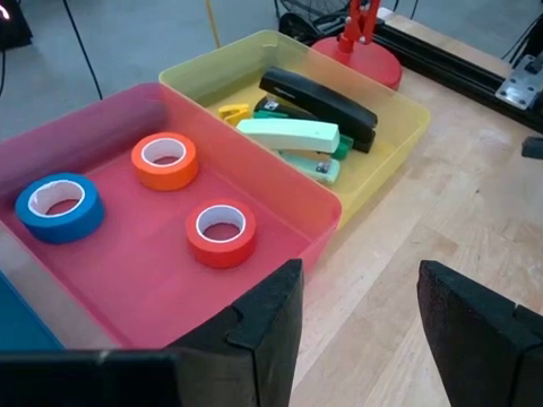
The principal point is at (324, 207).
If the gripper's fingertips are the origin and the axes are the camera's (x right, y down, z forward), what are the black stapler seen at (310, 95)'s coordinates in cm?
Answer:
(-2.6, -15.0, 31.7)
